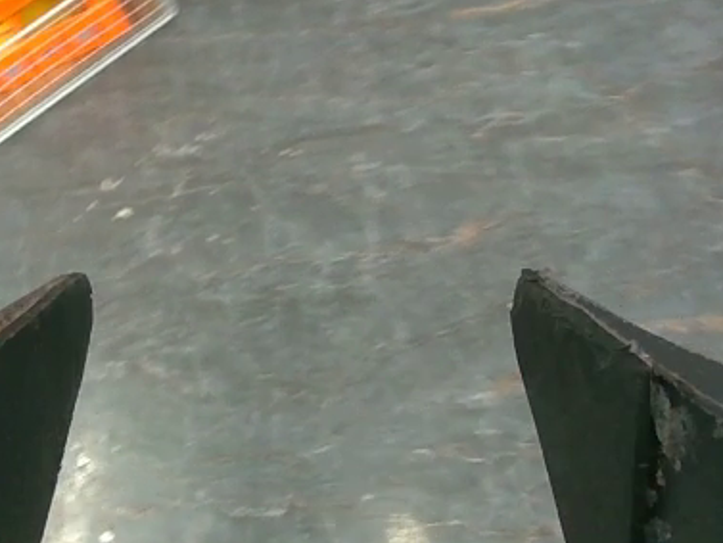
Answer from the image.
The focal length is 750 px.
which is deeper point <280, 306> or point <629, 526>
Point <280, 306>
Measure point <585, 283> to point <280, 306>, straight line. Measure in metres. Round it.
0.20 m
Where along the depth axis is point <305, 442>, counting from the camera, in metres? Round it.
0.47 m
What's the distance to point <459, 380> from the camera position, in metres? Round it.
0.48 m
